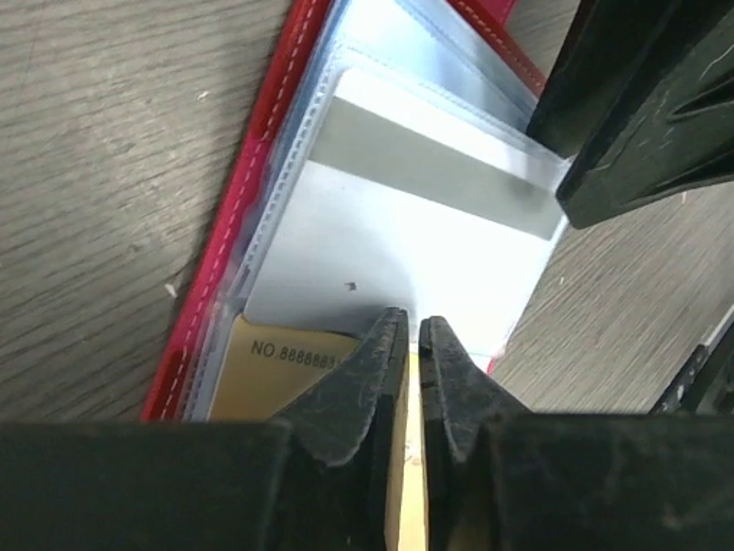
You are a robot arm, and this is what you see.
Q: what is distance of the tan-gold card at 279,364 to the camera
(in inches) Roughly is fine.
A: Approx. 5 in.
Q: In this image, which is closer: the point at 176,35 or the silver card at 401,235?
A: The point at 176,35.
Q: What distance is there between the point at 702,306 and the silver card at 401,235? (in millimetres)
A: Approx. 258 mm.
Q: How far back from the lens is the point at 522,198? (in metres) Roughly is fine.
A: Approx. 0.16 m.
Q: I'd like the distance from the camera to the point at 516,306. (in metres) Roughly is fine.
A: Approx. 0.18 m.
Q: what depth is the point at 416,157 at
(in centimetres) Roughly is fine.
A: Approx. 14 cm.
